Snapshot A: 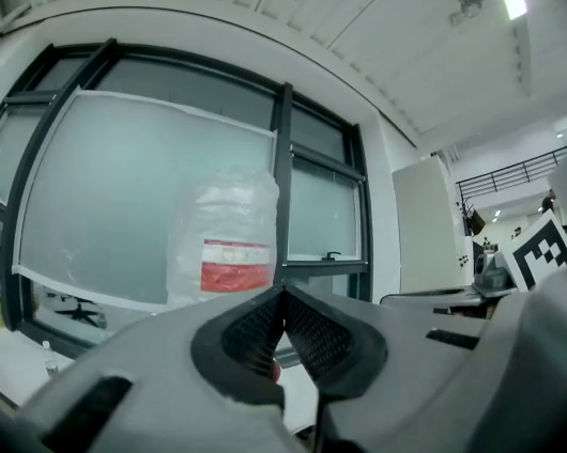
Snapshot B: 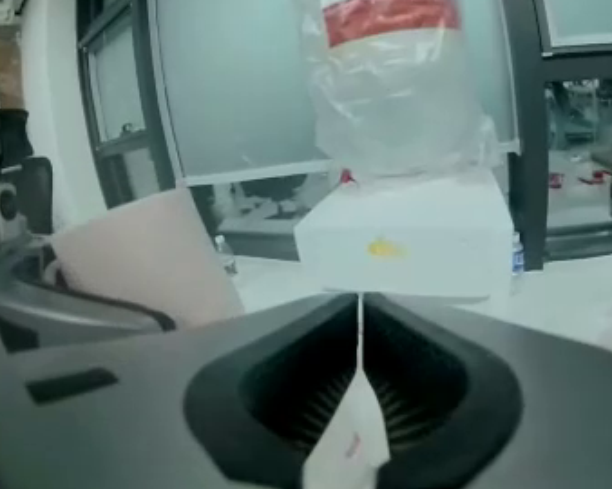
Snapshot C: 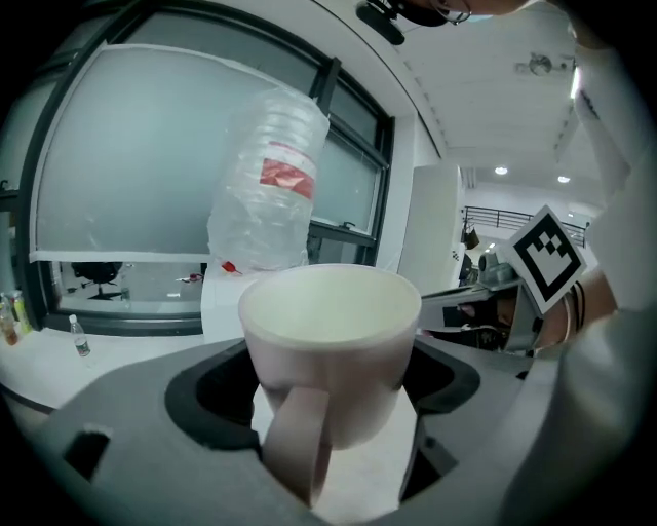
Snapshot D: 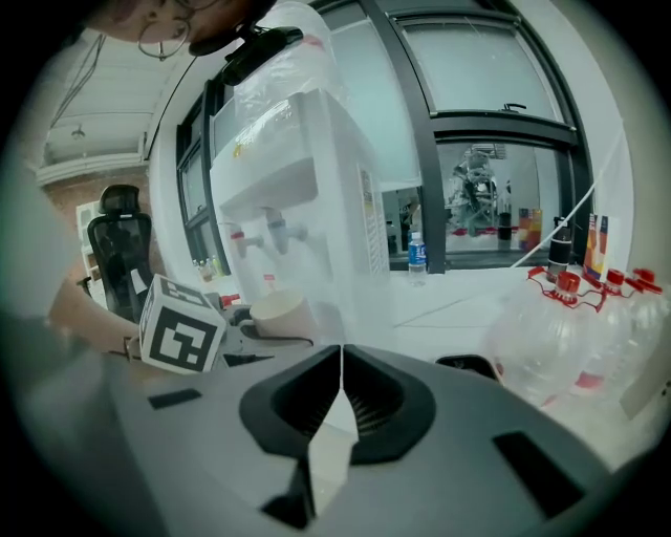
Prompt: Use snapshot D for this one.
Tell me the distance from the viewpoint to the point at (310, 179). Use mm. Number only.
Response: 192

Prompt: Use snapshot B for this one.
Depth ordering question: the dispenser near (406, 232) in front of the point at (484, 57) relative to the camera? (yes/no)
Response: Yes.

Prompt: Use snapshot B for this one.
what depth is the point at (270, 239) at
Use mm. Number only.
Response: 1355

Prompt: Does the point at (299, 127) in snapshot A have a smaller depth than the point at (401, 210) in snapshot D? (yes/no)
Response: No.

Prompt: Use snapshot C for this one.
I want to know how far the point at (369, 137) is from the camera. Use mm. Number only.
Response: 1301

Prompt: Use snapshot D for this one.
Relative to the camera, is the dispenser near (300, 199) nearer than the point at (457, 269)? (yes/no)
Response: Yes.

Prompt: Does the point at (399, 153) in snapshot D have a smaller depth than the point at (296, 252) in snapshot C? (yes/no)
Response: No.

